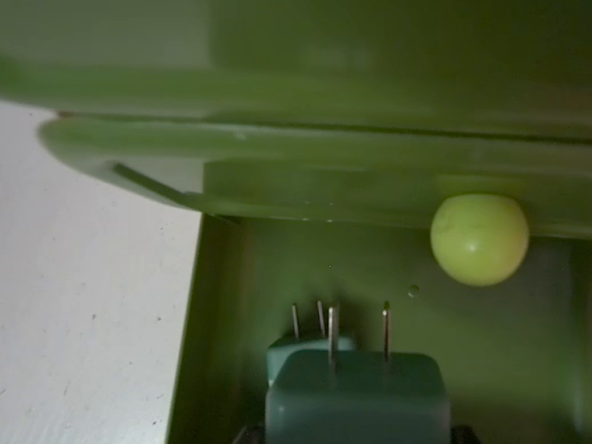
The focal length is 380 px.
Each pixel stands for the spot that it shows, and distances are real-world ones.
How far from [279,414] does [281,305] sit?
131 mm

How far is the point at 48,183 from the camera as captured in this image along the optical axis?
250mm

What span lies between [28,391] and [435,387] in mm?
234

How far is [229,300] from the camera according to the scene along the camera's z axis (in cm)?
21.0

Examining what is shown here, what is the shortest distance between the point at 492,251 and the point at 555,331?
13.9cm

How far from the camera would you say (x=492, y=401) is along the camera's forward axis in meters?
0.180

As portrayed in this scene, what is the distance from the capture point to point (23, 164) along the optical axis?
255mm

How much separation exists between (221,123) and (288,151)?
1.1 centimetres

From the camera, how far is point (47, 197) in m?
0.249

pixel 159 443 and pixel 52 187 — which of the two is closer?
pixel 159 443

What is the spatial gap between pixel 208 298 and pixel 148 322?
54 millimetres

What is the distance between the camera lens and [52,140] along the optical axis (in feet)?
0.279

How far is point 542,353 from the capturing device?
0.584 ft

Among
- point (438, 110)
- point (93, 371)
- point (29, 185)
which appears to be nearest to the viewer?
point (438, 110)

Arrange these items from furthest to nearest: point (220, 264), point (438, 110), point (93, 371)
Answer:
point (93, 371) > point (220, 264) > point (438, 110)

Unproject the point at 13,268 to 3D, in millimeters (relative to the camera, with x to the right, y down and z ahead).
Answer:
(-151, 25, 245)

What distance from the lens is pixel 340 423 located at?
0.251ft

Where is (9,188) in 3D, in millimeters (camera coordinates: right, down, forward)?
(-158, -17, 254)

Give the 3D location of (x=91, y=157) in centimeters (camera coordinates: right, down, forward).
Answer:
(-4.0, -1.2, 8.7)

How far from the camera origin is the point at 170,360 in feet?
0.721

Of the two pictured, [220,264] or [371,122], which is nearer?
[371,122]

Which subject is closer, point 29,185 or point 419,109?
point 419,109

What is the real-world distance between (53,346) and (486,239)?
236 mm
